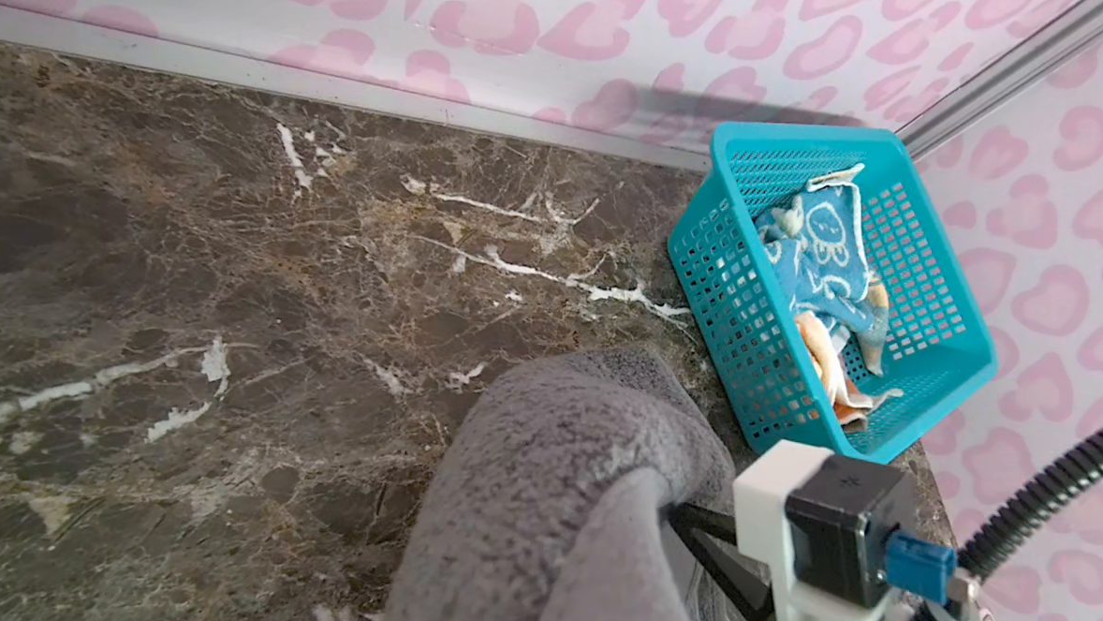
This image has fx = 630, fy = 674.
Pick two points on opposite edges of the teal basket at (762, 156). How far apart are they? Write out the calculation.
Physical size ≈ 26.4 cm
Edge pixels: (751, 124), (898, 454)
Size in the image = sqrt((898 - 751)^2 + (454 - 124)^2) = 361 px
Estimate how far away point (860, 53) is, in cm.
58.5
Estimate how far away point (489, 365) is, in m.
0.407
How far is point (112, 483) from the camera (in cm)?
27.4
